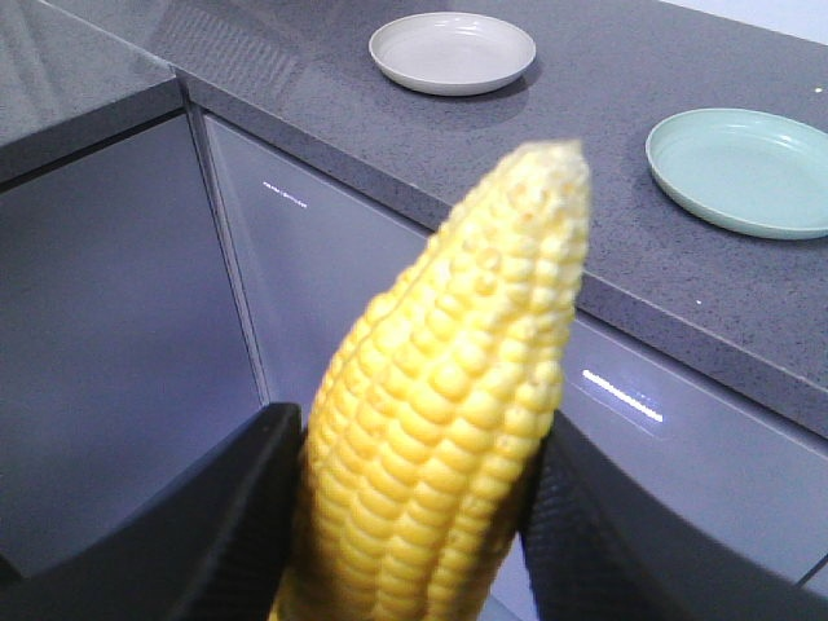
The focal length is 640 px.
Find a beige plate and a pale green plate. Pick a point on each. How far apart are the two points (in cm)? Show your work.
Beige plate: at (452, 53), depth ~ 85.1 cm
Pale green plate: at (744, 170), depth ~ 63.8 cm
Offset in the image plane ~ 33.9 cm
Depth offset = 85.1 - 63.8 = 21.3 cm
Total distance = sqrt(offset in the image plane**2 + depth offset**2) = sqrt(33.9**2 + 21.3**2) = 40.0 cm
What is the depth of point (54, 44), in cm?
85.2
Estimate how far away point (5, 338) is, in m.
0.767
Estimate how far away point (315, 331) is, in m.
0.976
